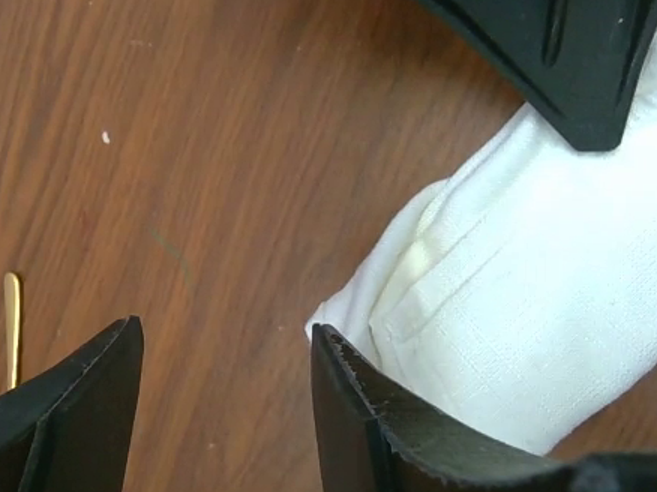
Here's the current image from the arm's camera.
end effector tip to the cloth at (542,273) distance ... 10 cm
